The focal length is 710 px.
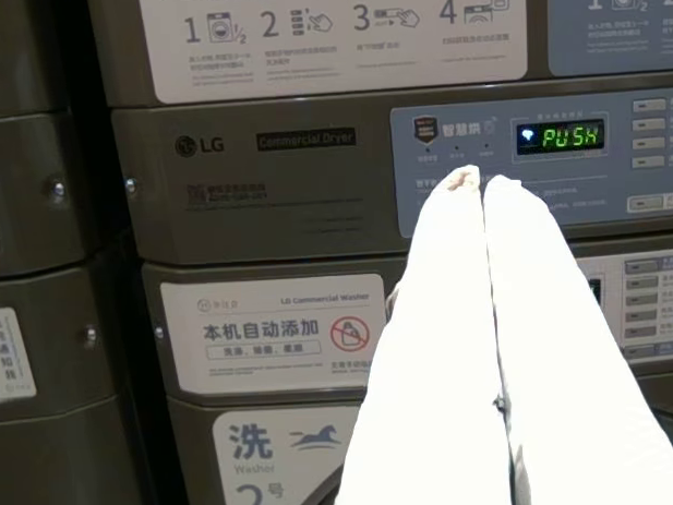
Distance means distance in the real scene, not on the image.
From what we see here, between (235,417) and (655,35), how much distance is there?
1.538 ft

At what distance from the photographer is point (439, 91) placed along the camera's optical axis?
53.1 centimetres

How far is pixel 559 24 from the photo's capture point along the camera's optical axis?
51.0 centimetres

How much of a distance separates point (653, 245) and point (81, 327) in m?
0.497

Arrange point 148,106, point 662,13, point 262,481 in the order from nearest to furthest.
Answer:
point 662,13 → point 148,106 → point 262,481

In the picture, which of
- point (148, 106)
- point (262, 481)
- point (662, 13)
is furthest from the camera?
point (262, 481)

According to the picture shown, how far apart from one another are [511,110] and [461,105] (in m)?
0.038

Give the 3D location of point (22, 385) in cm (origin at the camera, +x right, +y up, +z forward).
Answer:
(-27.1, -11.6, 65.7)

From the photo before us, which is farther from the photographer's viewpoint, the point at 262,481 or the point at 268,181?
the point at 262,481

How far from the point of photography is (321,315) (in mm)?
603

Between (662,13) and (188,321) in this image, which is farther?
(188,321)

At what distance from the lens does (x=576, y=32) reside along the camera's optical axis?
511 mm

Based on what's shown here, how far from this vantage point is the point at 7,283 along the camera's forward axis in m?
0.626

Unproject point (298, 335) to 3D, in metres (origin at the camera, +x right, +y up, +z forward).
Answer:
(-0.030, -0.069, 0.610)

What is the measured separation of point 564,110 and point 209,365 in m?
0.364

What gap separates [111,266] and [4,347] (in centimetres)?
10.9

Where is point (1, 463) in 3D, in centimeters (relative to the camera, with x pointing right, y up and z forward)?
(-30.0, -19.0, 68.4)

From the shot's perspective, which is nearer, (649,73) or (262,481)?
(649,73)

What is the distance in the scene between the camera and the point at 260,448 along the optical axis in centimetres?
65.2

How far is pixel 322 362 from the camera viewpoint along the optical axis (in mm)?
617

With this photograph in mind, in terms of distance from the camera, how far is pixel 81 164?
2.060ft

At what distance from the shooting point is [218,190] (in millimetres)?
575

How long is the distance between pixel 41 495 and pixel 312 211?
0.383 metres
